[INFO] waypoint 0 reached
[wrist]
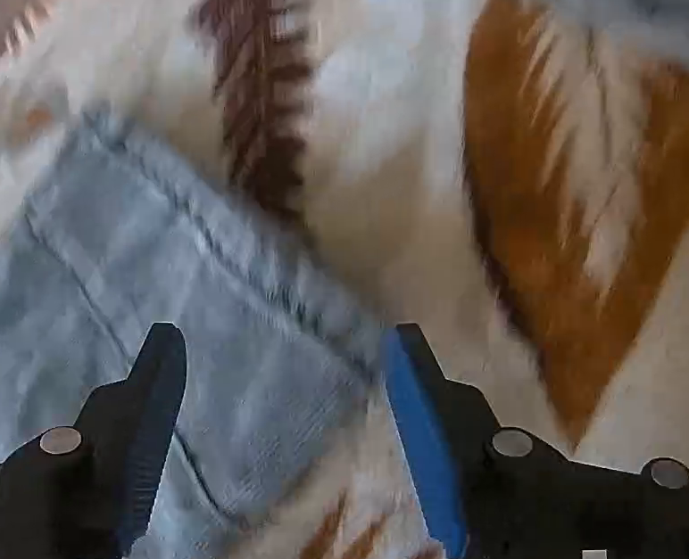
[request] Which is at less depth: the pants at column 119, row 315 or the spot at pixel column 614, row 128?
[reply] The spot at pixel column 614, row 128
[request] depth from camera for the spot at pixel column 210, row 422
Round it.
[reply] 16 centimetres
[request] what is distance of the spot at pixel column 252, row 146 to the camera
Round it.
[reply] 21 centimetres
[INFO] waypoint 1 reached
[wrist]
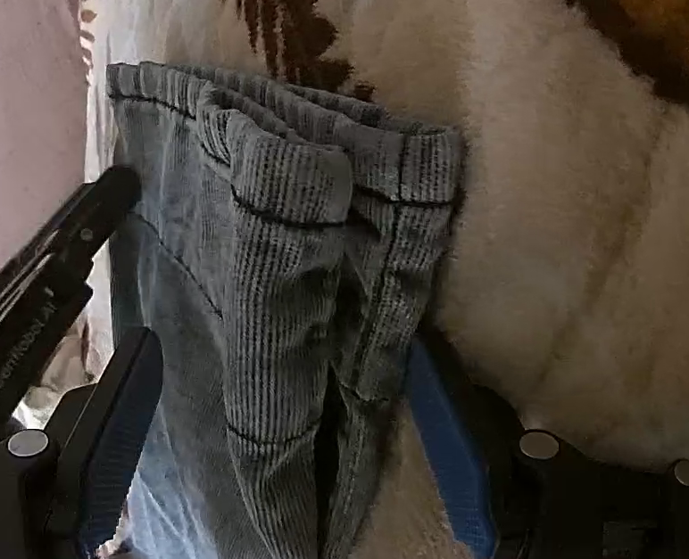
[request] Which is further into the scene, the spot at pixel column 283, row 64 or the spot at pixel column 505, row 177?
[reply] The spot at pixel column 283, row 64
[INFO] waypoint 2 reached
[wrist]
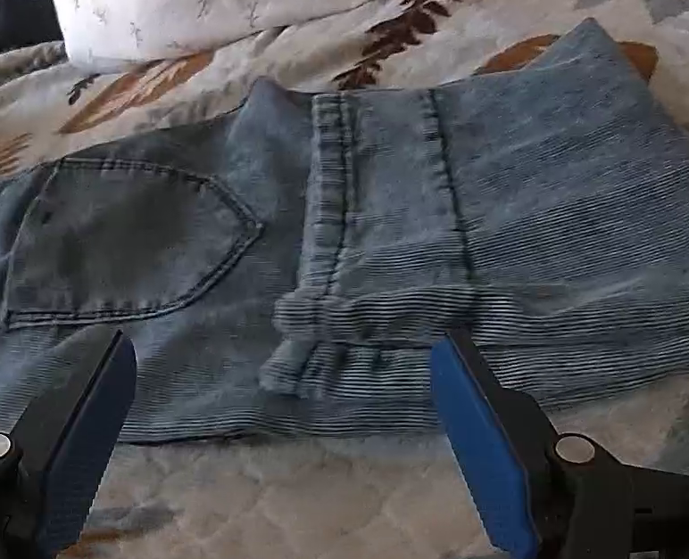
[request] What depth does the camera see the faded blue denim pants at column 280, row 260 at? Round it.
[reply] 24 centimetres
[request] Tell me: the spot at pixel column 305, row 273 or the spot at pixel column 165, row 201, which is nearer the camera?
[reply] The spot at pixel column 305, row 273
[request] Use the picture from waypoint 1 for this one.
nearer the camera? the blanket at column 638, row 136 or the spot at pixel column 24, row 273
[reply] The blanket at column 638, row 136
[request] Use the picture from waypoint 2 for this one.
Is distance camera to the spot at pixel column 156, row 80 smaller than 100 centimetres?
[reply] Yes
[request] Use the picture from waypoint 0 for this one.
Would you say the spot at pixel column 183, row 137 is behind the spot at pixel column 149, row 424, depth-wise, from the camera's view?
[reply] Yes
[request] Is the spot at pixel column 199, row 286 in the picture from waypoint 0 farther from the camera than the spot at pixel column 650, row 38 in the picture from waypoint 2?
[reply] No
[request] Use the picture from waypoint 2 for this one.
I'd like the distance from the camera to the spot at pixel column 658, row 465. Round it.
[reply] 14 centimetres
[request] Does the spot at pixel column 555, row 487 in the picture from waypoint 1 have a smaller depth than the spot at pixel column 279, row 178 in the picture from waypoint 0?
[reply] Yes
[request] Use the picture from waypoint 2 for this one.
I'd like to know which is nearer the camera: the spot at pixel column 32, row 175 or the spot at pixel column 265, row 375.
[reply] The spot at pixel column 265, row 375
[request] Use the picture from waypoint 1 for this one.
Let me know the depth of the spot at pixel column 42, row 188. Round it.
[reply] 44 centimetres
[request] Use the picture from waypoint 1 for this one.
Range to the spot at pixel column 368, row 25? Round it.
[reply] 13 centimetres
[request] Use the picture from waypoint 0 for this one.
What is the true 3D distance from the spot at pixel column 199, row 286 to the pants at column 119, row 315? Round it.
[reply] 4 centimetres
